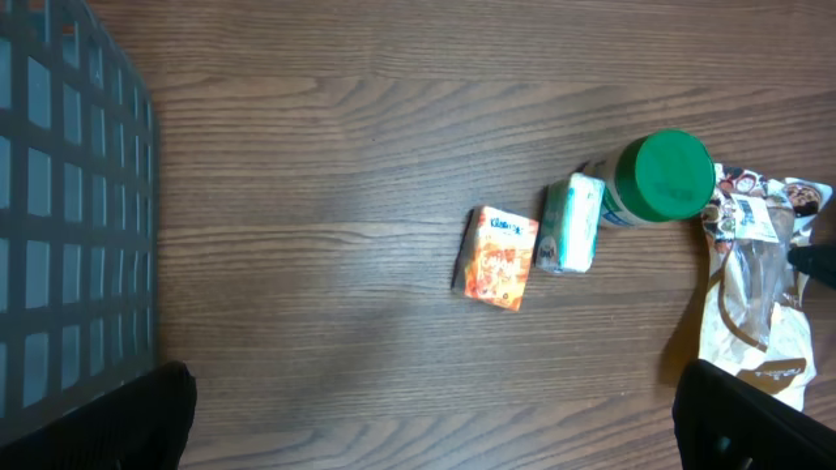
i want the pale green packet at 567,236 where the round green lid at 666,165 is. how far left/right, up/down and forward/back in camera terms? 0.064 m to the right, then 0.051 m up, then 0.021 m back.
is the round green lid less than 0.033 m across Nope.
